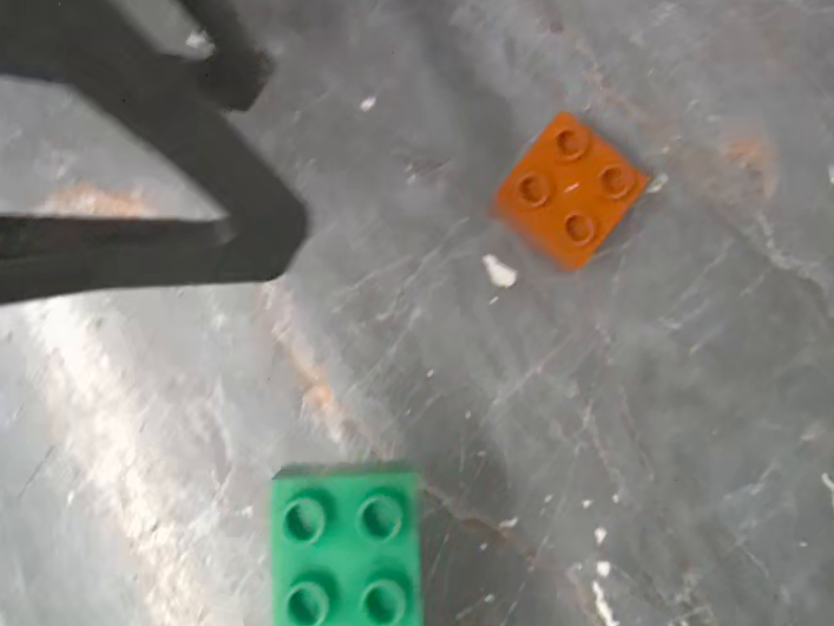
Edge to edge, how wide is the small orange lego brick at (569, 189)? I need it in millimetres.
32 mm
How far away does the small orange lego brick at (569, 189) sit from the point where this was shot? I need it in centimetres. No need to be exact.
23 cm
